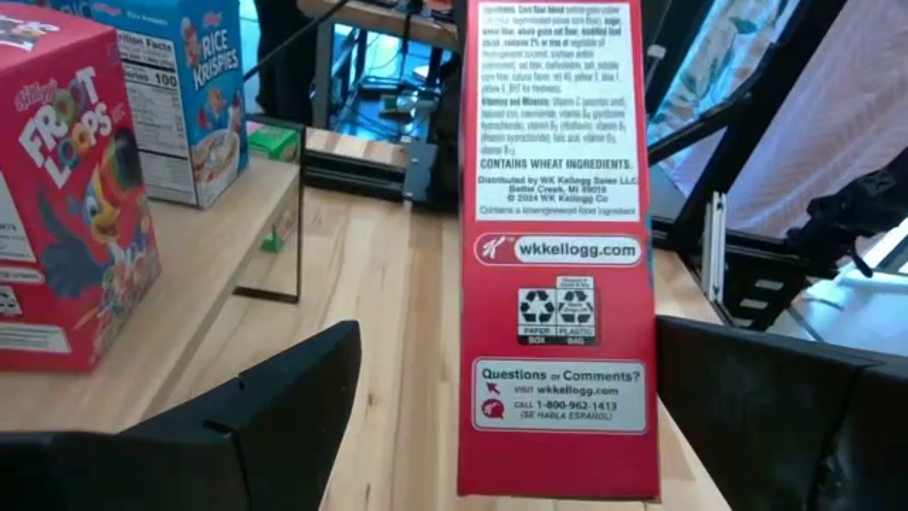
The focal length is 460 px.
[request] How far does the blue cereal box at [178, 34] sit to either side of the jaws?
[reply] Best guess: 15.2 cm left.
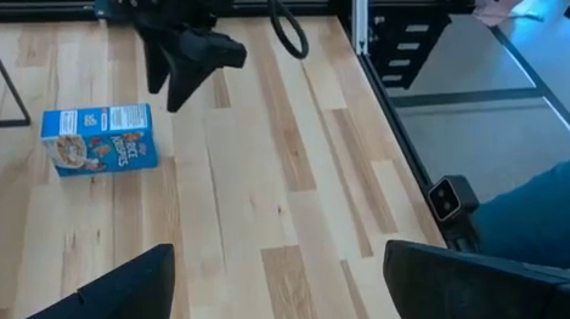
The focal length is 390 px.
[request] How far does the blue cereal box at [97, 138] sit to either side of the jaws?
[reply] Best guess: 17.7 cm left.
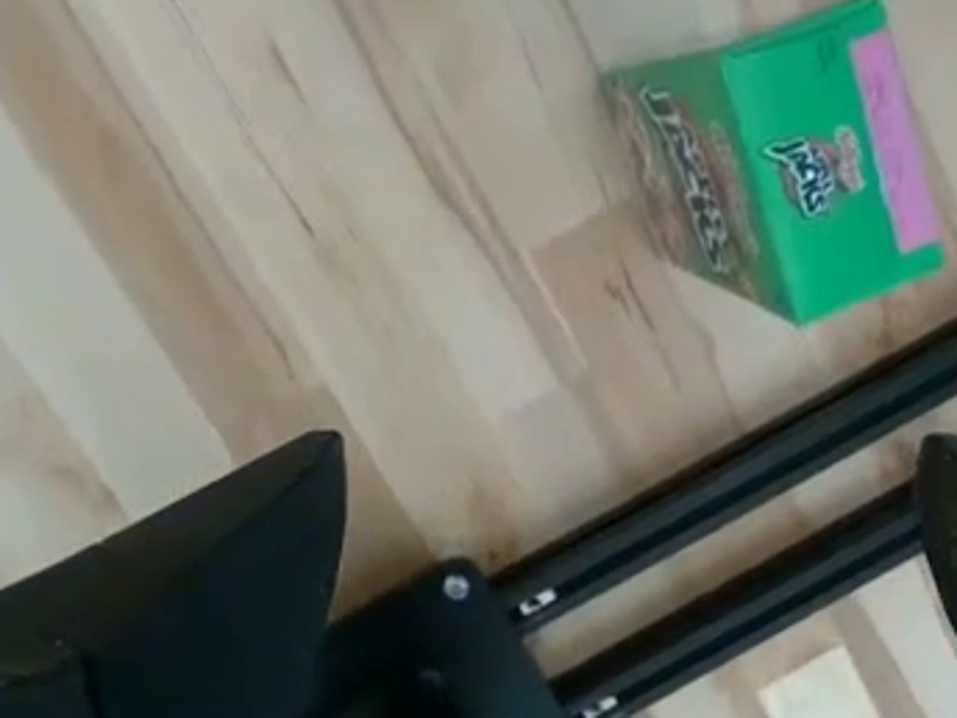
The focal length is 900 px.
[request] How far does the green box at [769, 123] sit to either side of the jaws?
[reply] Best guess: 4.2 cm right.
